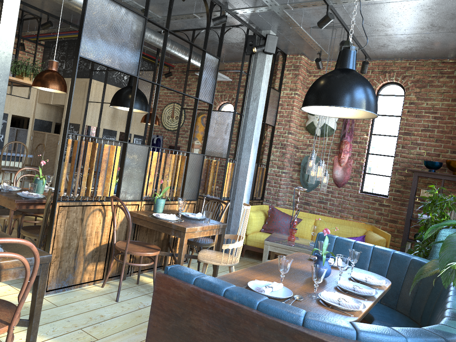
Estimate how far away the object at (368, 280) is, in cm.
298.0
